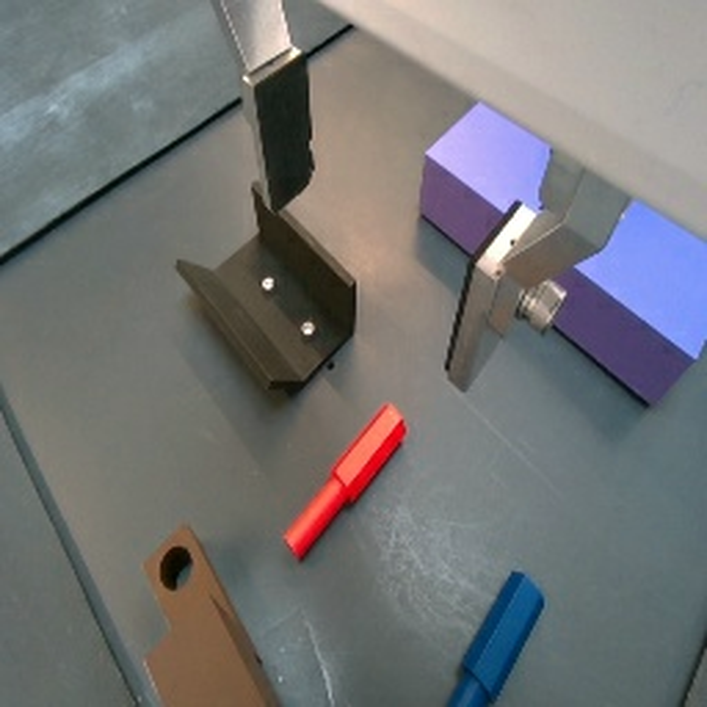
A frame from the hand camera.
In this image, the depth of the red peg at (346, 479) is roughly 0.28 m.
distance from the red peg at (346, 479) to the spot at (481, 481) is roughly 0.10 m
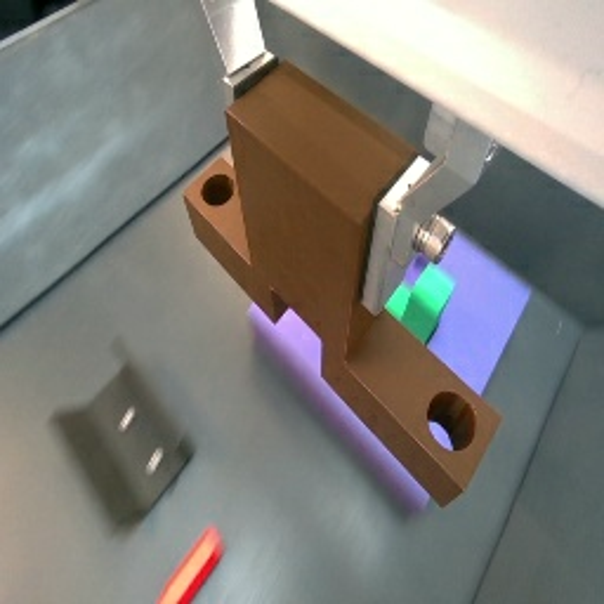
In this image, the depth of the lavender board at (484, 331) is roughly 0.40 m.
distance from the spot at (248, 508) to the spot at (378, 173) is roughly 0.33 m
